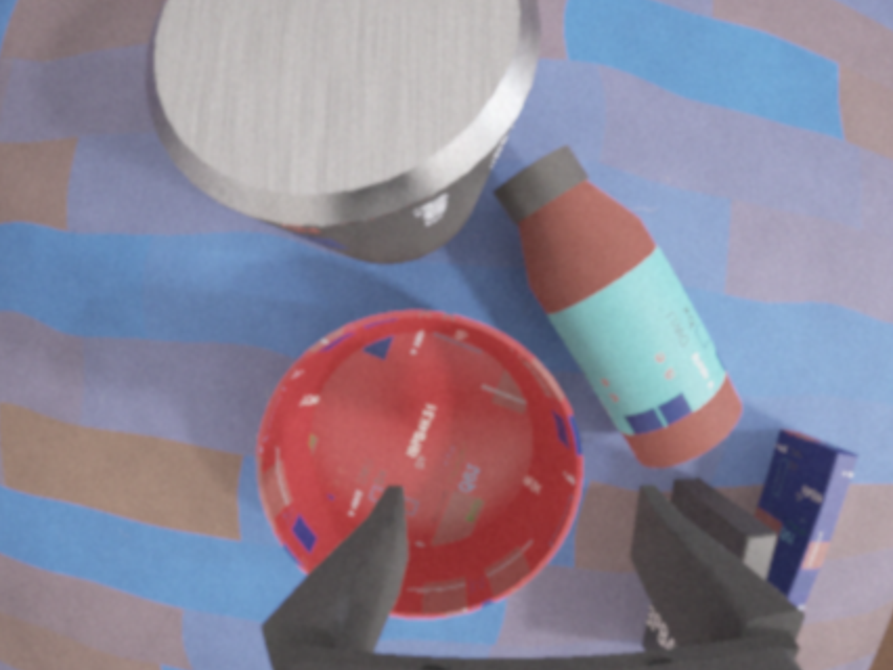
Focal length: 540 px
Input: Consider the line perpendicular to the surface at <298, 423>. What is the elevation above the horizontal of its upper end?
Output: approximately 17°
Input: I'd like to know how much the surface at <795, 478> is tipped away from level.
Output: approximately 90°
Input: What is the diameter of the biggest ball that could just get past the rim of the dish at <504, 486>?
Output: approximately 0.097 meters
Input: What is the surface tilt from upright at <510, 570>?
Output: approximately 4°
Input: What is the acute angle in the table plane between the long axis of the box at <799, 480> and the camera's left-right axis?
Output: approximately 79°
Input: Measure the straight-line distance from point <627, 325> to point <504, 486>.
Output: approximately 0.080 meters
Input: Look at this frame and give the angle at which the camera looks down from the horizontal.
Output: approximately 85°
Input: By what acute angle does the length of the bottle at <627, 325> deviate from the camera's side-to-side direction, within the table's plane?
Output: approximately 56°
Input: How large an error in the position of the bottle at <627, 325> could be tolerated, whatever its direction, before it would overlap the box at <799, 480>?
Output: approximately 0.045 meters
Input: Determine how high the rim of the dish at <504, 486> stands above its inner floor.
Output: approximately 0.038 meters
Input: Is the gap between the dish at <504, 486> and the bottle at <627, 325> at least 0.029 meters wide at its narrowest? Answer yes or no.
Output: no
